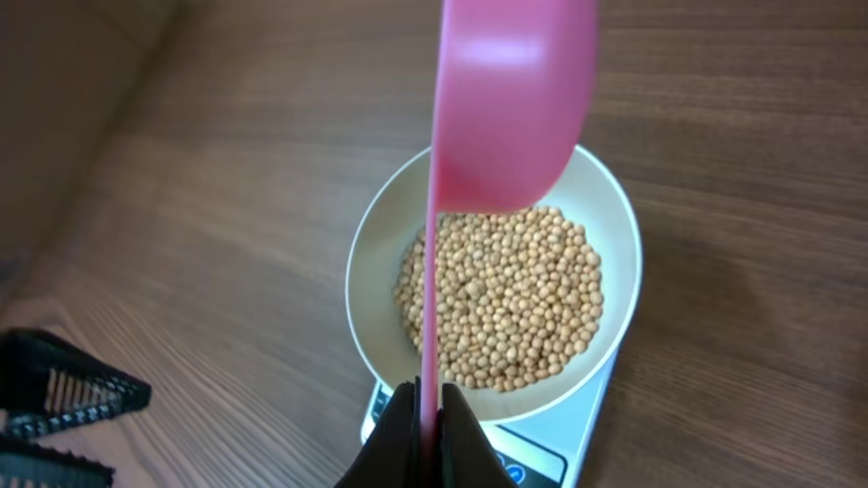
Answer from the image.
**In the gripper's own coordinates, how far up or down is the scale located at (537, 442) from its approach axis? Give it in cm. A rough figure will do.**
15 cm down

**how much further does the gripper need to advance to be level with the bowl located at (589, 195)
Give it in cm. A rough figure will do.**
17 cm

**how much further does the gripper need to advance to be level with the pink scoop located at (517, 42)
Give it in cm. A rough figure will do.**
4 cm

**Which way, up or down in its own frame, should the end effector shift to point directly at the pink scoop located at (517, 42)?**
Up

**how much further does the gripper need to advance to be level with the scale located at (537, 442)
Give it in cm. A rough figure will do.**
12 cm

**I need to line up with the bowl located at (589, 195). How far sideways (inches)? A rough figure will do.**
4 in to the right

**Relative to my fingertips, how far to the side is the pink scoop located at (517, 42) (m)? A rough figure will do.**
0.02 m to the right

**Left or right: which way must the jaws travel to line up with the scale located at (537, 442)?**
Right

